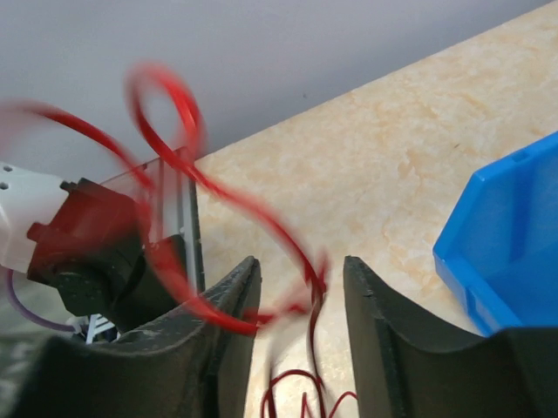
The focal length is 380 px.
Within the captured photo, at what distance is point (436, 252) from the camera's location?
0.872ft

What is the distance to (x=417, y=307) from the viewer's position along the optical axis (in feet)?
0.296

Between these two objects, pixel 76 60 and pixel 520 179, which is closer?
pixel 520 179

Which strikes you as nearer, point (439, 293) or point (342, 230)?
point (439, 293)

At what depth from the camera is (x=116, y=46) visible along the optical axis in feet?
1.736

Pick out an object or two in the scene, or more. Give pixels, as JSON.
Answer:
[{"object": "blurred red cable", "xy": [173, 104]}]

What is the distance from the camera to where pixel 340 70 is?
23.75 inches

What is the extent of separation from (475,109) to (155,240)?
1.409ft

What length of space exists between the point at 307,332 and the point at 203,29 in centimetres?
43.3

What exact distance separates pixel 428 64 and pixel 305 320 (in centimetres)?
43.2

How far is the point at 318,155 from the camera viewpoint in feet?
1.609

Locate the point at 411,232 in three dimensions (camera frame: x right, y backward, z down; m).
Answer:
(0.128, -0.354, 0.023)

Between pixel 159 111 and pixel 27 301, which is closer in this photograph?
pixel 27 301

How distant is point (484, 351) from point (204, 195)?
19.89 inches

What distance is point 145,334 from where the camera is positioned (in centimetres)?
7.7

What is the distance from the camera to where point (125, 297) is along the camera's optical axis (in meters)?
0.335

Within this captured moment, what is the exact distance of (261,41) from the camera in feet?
1.824

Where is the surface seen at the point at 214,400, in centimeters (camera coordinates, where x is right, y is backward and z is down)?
(-1.2, -7.4, 3.7)
